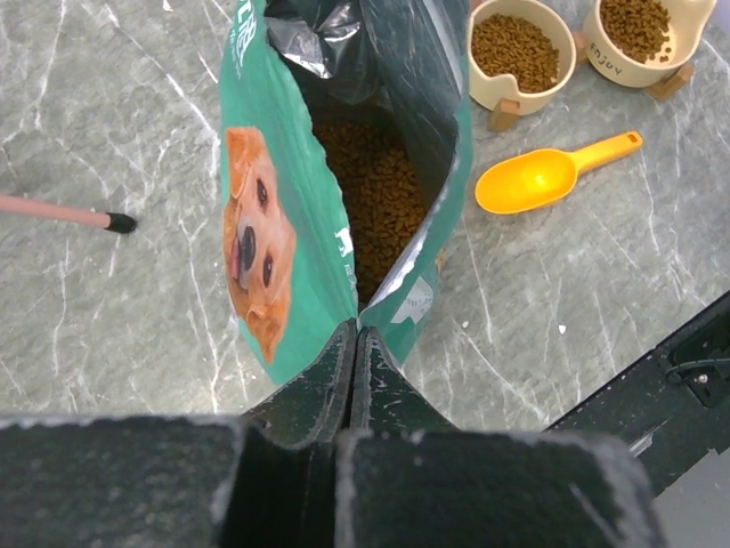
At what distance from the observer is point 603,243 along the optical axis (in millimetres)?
545

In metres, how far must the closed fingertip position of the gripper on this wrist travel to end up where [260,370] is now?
0.359

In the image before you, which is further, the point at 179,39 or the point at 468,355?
the point at 179,39

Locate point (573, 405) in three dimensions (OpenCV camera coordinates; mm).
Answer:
(217, 137, 504)

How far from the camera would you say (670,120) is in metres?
0.587

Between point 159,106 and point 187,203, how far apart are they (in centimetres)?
11.5

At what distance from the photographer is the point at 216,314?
0.495 metres

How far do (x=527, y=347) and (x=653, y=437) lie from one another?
0.524 feet

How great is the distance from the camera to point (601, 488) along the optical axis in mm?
31

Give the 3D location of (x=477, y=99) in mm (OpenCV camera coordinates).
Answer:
(126, -195, 549)

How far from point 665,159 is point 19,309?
719 millimetres

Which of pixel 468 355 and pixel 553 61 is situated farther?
pixel 553 61

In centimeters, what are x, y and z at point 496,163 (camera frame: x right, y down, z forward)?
(15.0, -12.5, 55.4)

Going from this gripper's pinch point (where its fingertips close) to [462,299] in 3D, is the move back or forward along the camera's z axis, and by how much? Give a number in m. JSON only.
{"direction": "forward", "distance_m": 0.369}

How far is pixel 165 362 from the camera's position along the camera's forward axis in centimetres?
48.1

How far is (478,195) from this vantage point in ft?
1.612

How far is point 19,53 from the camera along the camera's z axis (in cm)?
53.6

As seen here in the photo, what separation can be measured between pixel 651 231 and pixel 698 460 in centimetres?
25.2

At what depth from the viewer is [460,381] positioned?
1.639 feet

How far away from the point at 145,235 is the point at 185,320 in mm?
97

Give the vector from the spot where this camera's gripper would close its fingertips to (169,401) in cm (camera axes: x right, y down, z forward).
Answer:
(-18.5, 10.3, 32.4)

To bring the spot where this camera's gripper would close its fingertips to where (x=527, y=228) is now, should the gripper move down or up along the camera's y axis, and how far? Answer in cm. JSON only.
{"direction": "up", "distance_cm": 6.8}

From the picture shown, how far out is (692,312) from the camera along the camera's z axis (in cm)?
53.6
